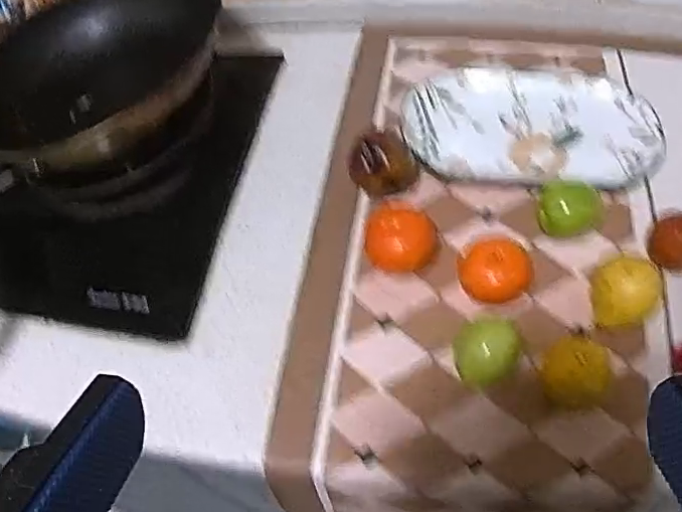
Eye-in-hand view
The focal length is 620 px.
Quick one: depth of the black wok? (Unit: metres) 0.668 m
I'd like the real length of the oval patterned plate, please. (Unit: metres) 0.284 m
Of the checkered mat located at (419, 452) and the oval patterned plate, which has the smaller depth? the checkered mat
